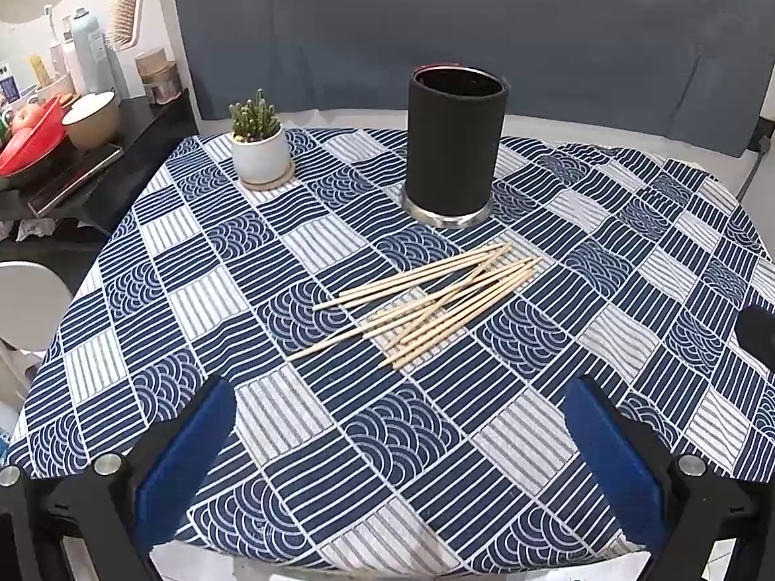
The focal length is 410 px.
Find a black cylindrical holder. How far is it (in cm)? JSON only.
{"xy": [455, 145], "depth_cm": 40.4}
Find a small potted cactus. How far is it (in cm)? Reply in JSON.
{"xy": [259, 145], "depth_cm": 47.1}
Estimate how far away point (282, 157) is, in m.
0.510
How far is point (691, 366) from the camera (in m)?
0.335
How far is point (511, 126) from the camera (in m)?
0.673
